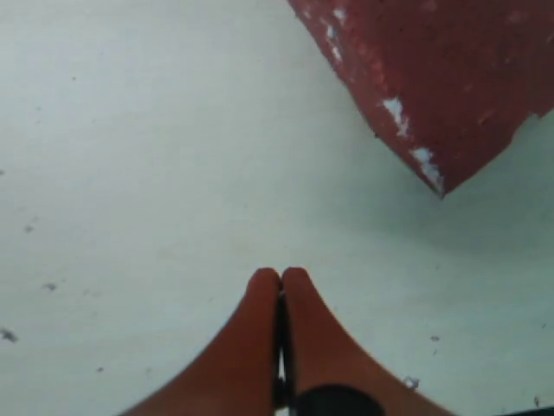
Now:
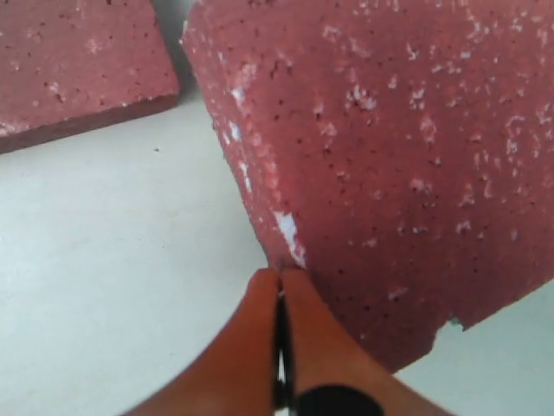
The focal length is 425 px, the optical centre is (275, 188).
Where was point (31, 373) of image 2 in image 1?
[141, 99]
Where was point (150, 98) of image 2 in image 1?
out of view
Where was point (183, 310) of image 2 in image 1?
[290, 81]
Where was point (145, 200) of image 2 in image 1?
out of view
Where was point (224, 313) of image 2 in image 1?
[329, 96]
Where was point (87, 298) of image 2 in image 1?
[203, 38]
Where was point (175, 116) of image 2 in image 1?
out of view
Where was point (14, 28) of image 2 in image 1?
out of view
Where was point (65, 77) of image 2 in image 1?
out of view
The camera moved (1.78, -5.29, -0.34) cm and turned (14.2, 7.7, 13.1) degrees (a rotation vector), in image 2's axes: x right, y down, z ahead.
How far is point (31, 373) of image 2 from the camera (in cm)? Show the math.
Same point in image 1: (141, 99)
Lens distortion: small
Corrected for the turn = (141, 99) rotated by (-14.2, -7.7, -13.1) degrees = (72, 244)
Shift in y = 244 - 373 = -129 px
Pixels from centre = 244 - 188 = 56 px
Depth = (focal length * move down - pixels from centre * move ahead) / shift = (425 * (-5.29) - 56 * (-0.34)) / (-129) = (-2248.25 - (-19.04)) / (-129) = -2229.21 / (-129) = 17.3 cm
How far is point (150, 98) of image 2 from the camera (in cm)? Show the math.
Same point in image 1: out of view, so can't triangulate
Estimated depth: about 14.4 cm
